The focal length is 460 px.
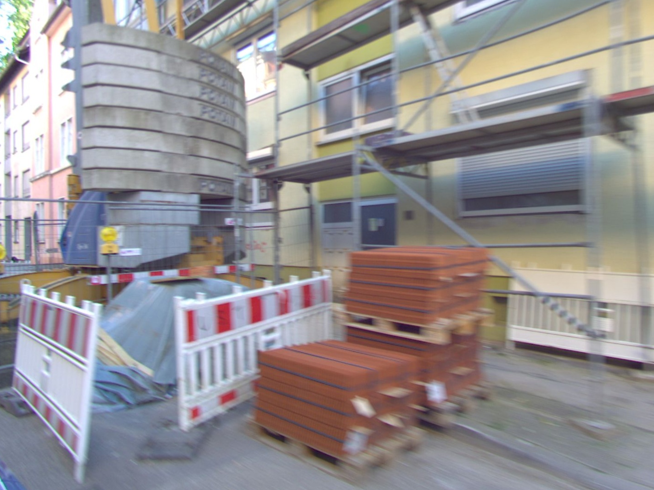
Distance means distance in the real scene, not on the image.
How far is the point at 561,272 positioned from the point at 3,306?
21.7ft

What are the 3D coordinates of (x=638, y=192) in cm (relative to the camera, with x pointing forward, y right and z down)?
(478, 337, -56)

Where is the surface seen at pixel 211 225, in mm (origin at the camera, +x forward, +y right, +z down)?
(8009, -1985, -326)

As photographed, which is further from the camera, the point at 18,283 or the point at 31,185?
the point at 31,185

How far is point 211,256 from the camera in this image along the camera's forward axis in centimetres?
807

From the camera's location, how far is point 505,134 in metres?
4.87

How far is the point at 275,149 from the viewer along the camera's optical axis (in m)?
9.43

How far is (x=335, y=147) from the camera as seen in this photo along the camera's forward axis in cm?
840

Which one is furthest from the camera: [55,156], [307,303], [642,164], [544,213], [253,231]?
[55,156]

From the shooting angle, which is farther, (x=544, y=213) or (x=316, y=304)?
(x=316, y=304)

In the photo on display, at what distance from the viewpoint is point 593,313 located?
16.8ft

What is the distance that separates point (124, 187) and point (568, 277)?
5.91m

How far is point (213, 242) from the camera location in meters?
8.01

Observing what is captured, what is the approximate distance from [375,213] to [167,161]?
11.1 feet

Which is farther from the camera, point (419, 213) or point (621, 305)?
point (419, 213)

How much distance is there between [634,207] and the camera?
4807 mm

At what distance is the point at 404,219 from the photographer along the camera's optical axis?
7114 mm

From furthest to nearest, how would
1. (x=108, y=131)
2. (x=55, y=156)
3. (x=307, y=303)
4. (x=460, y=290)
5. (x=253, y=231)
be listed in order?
(x=55, y=156), (x=307, y=303), (x=253, y=231), (x=108, y=131), (x=460, y=290)

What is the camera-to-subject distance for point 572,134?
16.1 feet

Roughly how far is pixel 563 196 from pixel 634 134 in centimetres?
98

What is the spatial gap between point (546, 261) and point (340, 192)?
393 centimetres

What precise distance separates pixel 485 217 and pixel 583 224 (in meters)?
1.27

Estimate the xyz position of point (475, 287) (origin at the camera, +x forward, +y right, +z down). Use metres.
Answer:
(3.82, 1.25, 0.35)
